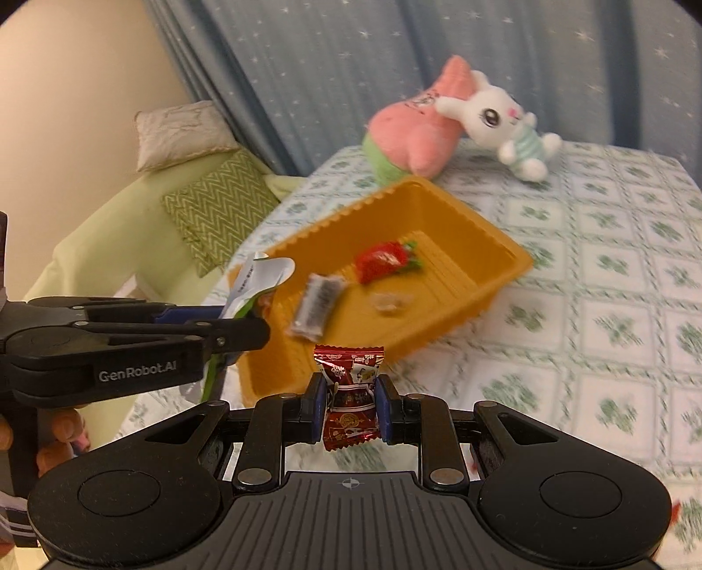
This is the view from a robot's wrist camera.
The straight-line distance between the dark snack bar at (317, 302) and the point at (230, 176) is 1031 millimetres.
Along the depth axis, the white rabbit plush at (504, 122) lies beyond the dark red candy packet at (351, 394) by 245 millimetres.
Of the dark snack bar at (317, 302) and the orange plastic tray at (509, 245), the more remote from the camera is the dark snack bar.
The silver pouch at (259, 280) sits 199 millimetres from the camera.
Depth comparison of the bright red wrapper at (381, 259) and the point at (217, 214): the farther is the point at (217, 214).
